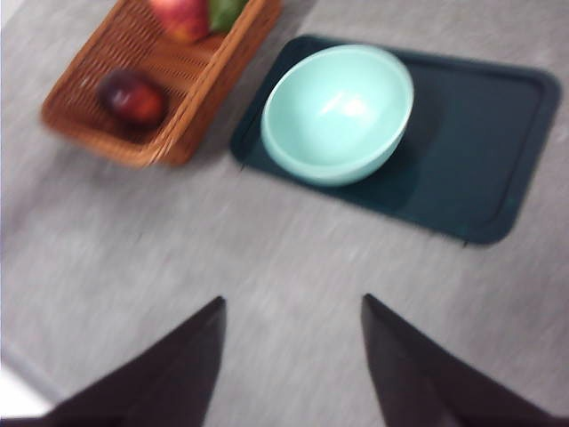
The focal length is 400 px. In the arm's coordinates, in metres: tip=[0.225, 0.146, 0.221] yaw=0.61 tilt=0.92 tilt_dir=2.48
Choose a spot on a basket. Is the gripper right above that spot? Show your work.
Basket: at (182, 121)
Where the gripper would land: (388, 378)
Error right in the picture ≈ -0.152 m
Error up in the picture ≈ 0.214 m
Picture right, in the arm's axes = (cos(yaw), sin(yaw)) = (cos(0.61), sin(0.61)) = (0.820, 0.573)
Picture up, in the arm's axes = (-sin(yaw), cos(yaw)) = (-0.573, 0.820)
Move = error right × picture right + error up × picture up = -0.152 × (0.820, 0.573) + 0.214 × (-0.573, 0.820) = (-0.247, 0.088) m
Goal = tip + move = (0.225, 0.146) + (-0.247, 0.088) = (-0.022, 0.234) m
Length of the move = √((-0.247)² + 0.088²) = 0.262 m
Lined up (within 0.02 m)? 0.262 ≥ 0.02, so no
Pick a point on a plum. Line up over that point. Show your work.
Plum: at (134, 99)
Where the gripper would land: (388, 378)
Error right in the picture ≈ -0.214 m
Error up in the picture ≈ 0.259 m
Picture right, in the arm's axes = (cos(yaw), sin(yaw)) = (cos(0.61), sin(0.61)) = (0.820, 0.573)
Picture up, in the arm's axes = (-sin(yaw), cos(yaw)) = (-0.573, 0.820)
Move = error right × picture right + error up × picture up = -0.214 × (0.820, 0.573) + 0.259 × (-0.573, 0.820) = (-0.324, 0.090) m
Goal = tip + move = (0.225, 0.146) + (-0.324, 0.090) = (-0.099, 0.236) m
Length of the move = √((-0.324)² + 0.090²) = 0.336 m
Lined up before the move (within 0.02 m)? 0.336 ≥ 0.02, so no
